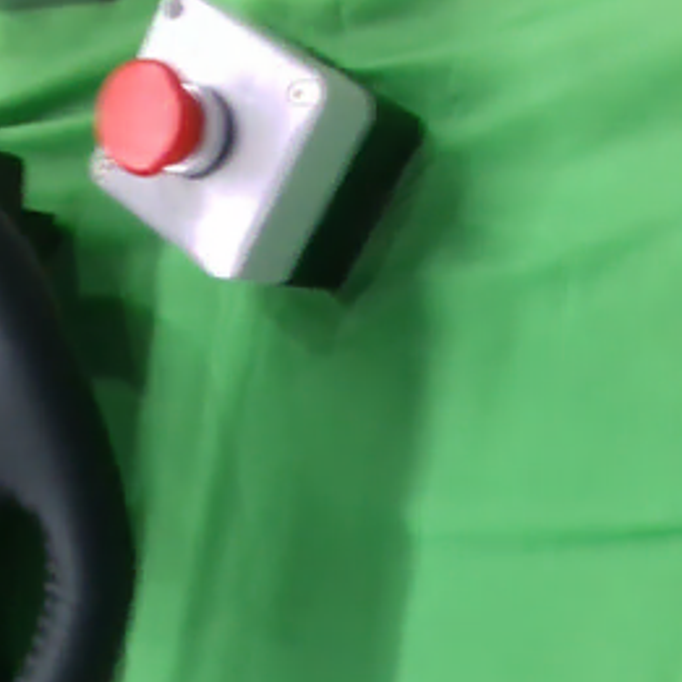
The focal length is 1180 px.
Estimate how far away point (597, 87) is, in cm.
37.5
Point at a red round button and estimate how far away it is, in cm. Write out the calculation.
Position in the image: (147, 126)
Endpoints: (107, 80), (185, 157)
Size in pixels = √((185 - 107)² + (157 - 80)²) = 110 px
True size ≈ 3.5 cm
Depth = focal length × true size / size in pixels = 1180 × 3.5 / 110 = 37.5 cm
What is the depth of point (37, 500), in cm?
37.7
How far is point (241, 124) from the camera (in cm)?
36.7
